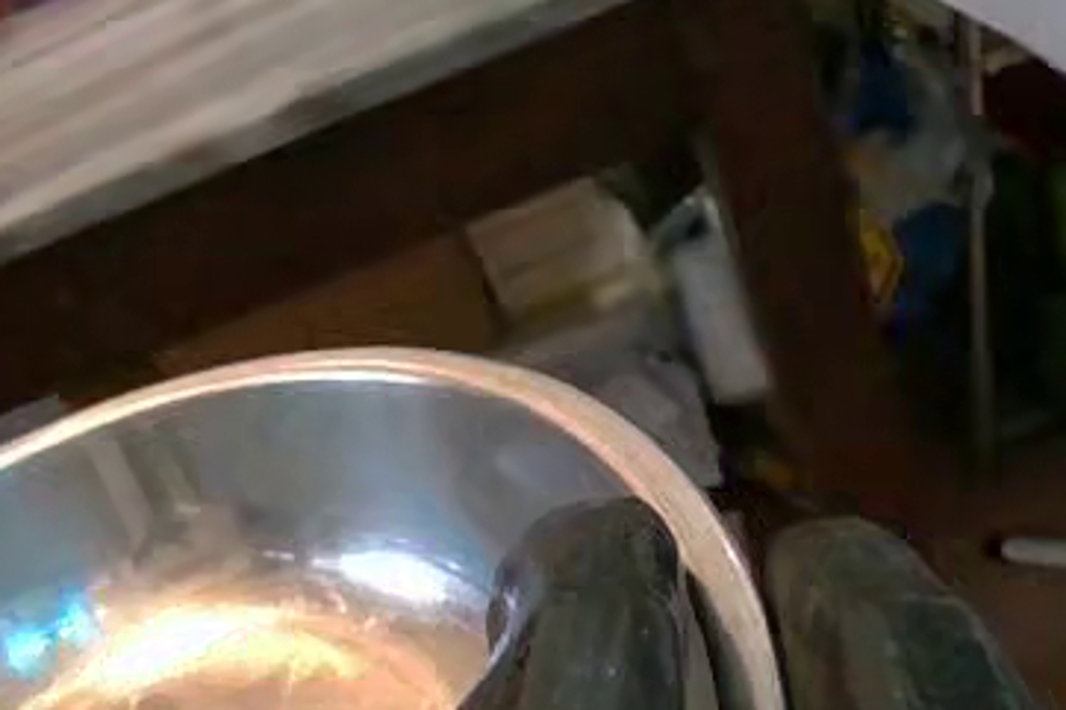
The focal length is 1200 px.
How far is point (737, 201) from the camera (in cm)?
59.8
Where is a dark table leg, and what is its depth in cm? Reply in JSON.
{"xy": [778, 175], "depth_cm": 59.2}
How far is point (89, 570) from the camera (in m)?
0.180
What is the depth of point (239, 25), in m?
0.637
